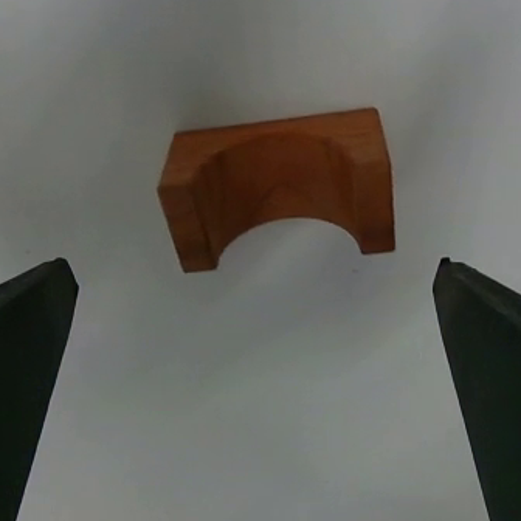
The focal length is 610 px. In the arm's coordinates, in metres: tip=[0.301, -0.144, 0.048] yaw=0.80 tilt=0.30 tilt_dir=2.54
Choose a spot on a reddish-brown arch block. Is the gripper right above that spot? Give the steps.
Reddish-brown arch block: pixel (276, 185)
Where the gripper would land: (260, 202)
Error right in the picture: about 0.004 m
Error up in the picture: about 0.004 m
Picture right, in the arm's axes = (cos(yaw), sin(yaw)) = (cos(0.80), sin(0.80)) = (0.697, 0.717)
Picture up, in the arm's axes = (-sin(yaw), cos(yaw)) = (-0.717, 0.697)
Move = error right * picture right + error up * picture up = 0.004 * (0.697, 0.717) + 0.004 * (-0.717, 0.697) = (0.000, 0.006) m
Goal = tip + move = (0.301, -0.144) + (0.000, 0.006) = (0.301, -0.138) m
Length of the move = sqrt(0.000^2 + 0.006^2) = 0.006 m
Lined up (within 0.02 m)? 0.006 < 0.02, so yes
